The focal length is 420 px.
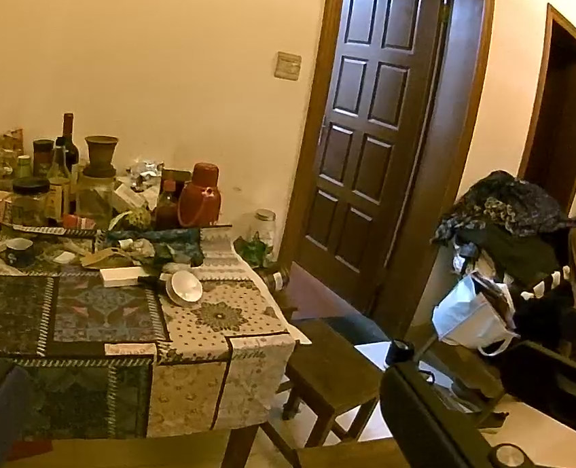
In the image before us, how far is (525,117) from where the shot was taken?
73.43 inches

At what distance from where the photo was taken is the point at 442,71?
5.896ft

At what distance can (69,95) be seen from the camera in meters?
1.046

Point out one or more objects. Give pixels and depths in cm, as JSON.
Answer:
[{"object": "white bag", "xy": [475, 313], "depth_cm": 149.1}, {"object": "patchwork cloth", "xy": [95, 327], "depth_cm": 63.3}, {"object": "red flask", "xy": [202, 204], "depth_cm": 98.7}, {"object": "white box", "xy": [126, 276], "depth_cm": 78.7}]

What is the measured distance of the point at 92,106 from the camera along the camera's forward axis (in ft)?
3.575

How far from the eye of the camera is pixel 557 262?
1573 millimetres

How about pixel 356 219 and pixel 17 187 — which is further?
pixel 356 219

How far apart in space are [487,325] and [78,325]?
1429mm

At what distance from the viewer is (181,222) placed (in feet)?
3.307

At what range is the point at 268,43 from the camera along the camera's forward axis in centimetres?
123.7

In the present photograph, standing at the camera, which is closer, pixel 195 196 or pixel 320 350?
pixel 195 196

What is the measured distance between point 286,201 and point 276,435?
31.56 inches

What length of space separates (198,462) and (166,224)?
0.772 m

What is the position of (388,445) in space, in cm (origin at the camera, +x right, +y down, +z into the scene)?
(25.9, 49.3, 88.8)

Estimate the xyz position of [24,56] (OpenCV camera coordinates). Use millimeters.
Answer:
(-718, -521, 937)

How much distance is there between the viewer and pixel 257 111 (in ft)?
4.327

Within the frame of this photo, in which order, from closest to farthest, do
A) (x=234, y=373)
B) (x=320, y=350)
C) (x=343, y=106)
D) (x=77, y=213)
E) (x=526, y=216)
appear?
1. (x=234, y=373)
2. (x=77, y=213)
3. (x=320, y=350)
4. (x=526, y=216)
5. (x=343, y=106)

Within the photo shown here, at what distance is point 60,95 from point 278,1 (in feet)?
2.407
